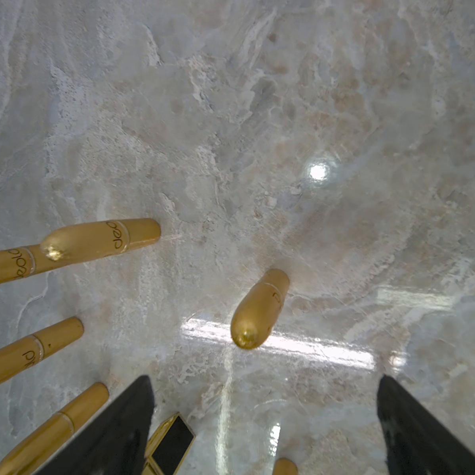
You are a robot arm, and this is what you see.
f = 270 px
1. Could you estimate how far the gold lipstick tube at (x=6, y=361) is from the camera? Tell me briefly.
Close to 16.6 centimetres.
2. Give the horizontal offset in the image from the fingertips to the gold lipstick tube at (x=6, y=361). Tell me briefly.
For the gold lipstick tube at (x=6, y=361): 16.5 centimetres left.
